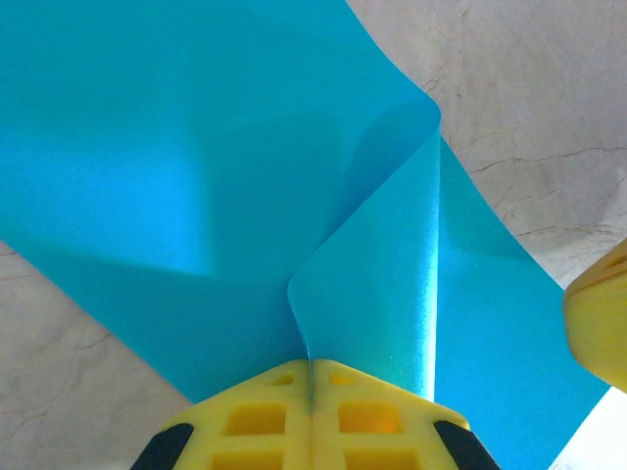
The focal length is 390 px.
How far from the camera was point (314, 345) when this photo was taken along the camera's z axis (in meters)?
0.094

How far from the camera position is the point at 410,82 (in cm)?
10.6

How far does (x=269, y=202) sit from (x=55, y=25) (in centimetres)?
5.6

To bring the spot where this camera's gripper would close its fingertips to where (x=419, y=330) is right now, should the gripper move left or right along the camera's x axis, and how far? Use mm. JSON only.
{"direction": "right", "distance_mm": 29}

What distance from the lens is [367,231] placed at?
0.326 ft

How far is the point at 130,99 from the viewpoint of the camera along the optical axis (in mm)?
81

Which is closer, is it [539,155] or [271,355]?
[271,355]

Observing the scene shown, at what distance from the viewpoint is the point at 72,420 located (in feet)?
0.253

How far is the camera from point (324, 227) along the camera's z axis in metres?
0.096

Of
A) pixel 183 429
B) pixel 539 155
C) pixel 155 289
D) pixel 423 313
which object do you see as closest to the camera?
pixel 183 429

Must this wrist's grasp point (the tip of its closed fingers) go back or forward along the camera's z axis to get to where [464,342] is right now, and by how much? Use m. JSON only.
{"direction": "forward", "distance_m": 0.020}

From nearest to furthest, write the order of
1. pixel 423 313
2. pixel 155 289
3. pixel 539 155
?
pixel 155 289 < pixel 423 313 < pixel 539 155

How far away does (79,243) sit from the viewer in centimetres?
7.7

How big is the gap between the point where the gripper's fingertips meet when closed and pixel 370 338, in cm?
1.8

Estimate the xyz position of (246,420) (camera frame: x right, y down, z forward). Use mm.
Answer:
(-12, 35, 73)

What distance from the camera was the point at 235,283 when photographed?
0.290 ft

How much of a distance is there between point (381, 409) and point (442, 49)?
0.321 ft

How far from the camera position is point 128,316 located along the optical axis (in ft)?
0.265

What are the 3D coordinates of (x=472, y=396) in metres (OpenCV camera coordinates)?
(0.049, 0.048, 0.114)

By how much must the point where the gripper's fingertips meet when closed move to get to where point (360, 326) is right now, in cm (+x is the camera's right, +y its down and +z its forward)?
(1.2, -1.2, 0.4)

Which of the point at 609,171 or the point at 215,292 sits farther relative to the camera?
the point at 609,171

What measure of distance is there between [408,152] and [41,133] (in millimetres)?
85

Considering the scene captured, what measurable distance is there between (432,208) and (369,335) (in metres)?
0.039

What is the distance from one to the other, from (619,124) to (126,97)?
0.537 feet

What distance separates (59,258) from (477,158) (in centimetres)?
11.1

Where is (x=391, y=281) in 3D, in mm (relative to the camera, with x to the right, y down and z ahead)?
(22, 12, 100)

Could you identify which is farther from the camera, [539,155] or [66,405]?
[539,155]
